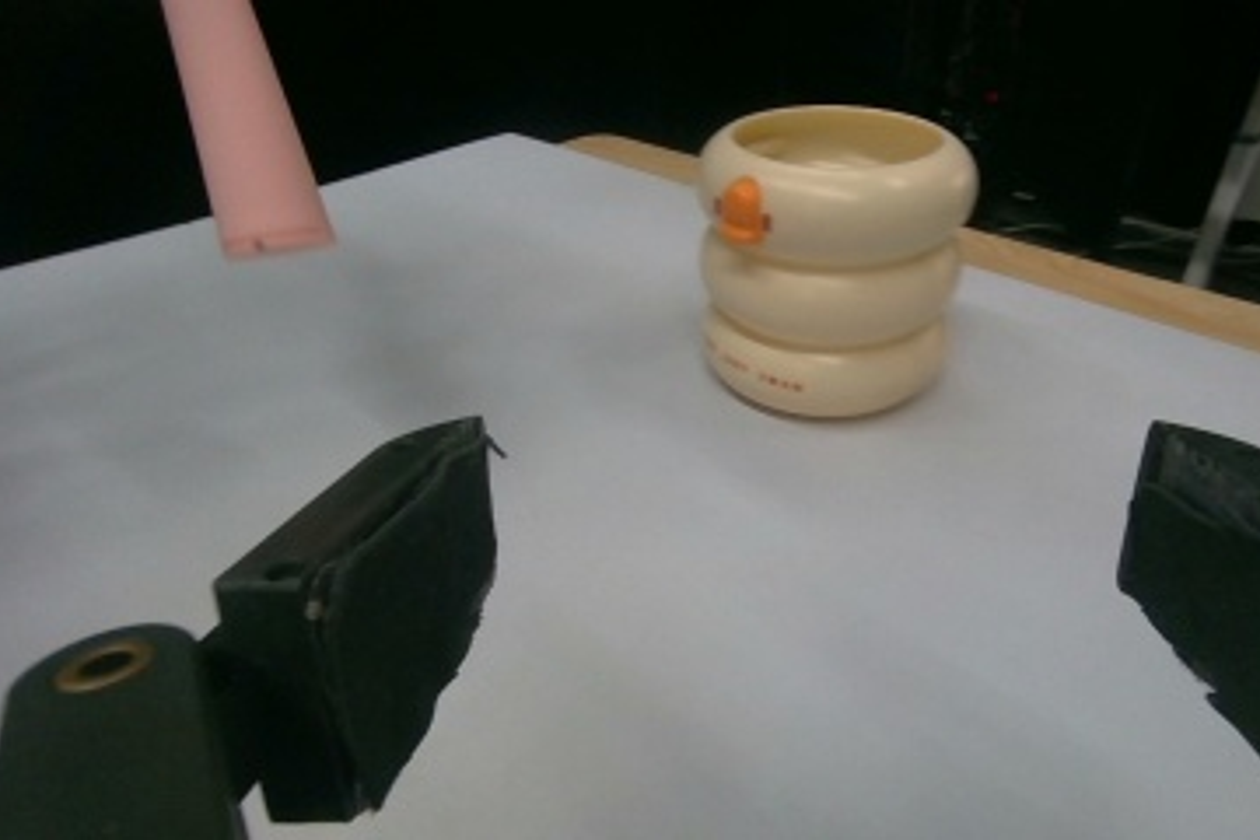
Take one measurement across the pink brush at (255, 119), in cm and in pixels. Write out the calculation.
Actual size ~ 2.7 cm
Edges: (196, 136), (287, 111)
Size in the image = sqrt((287 - 196)**2 + (136 - 111)**2) = 94 px
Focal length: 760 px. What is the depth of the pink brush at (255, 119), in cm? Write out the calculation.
Depth = focal length * actual size / size in the image = 760 * 2.7 / 94 = 21.8 cm
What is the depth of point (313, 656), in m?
0.061
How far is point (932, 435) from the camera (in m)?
0.294
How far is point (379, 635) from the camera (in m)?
0.068
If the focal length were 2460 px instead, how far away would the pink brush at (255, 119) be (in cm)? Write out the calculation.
Depth = focal length * actual size / size in the image = 2460 * 2.7 / 94 = 70.7 cm
